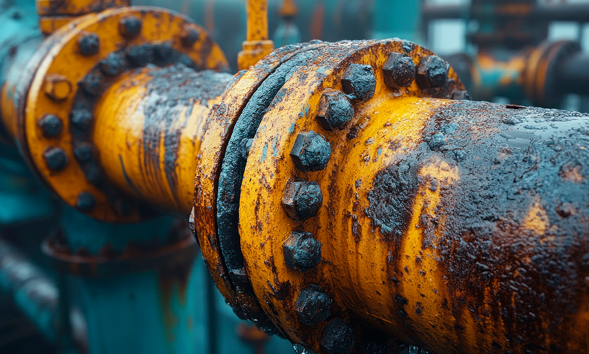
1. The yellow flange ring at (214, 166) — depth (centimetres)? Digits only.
81.4
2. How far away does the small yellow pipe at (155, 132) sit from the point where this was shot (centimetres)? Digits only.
103.3
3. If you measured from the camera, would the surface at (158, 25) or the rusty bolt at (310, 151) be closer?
rusty bolt at (310, 151)
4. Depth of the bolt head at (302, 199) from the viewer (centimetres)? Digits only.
74.6
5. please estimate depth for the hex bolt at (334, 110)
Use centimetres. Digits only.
76.5
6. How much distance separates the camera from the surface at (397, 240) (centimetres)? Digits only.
71.7
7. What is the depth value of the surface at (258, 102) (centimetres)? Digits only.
82.0
